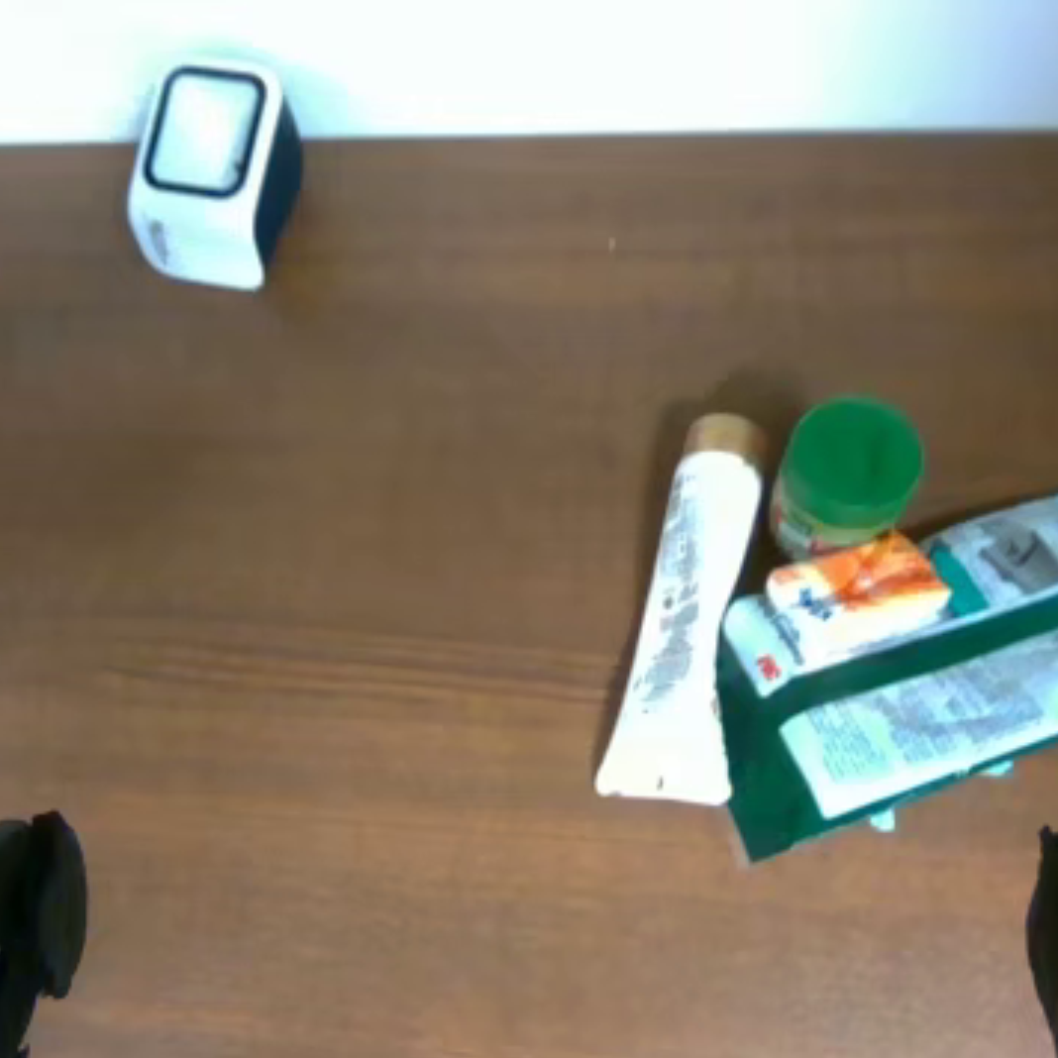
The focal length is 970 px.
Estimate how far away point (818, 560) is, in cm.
49.7
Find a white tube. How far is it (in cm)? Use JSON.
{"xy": [667, 762], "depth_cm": 47.1}
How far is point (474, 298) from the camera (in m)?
0.649
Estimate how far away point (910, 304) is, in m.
0.623
